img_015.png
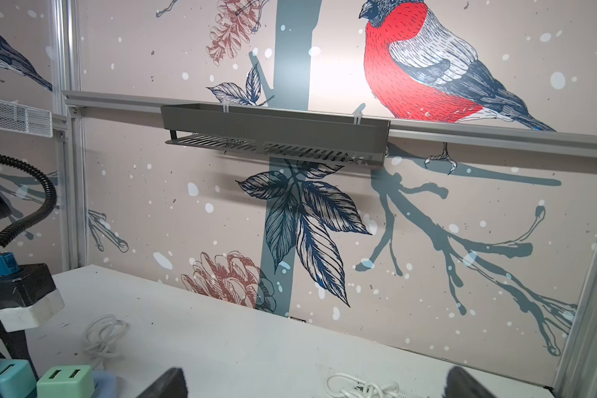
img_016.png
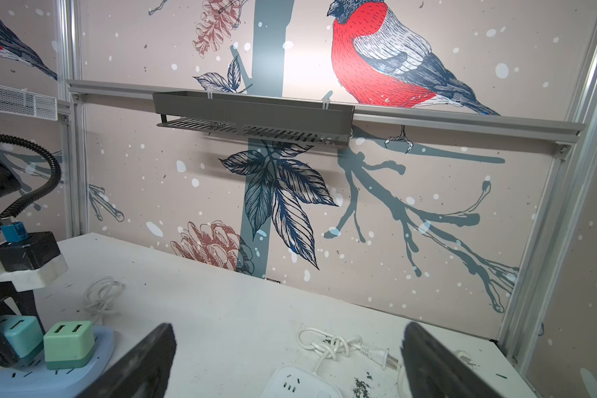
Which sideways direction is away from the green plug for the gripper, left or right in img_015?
right
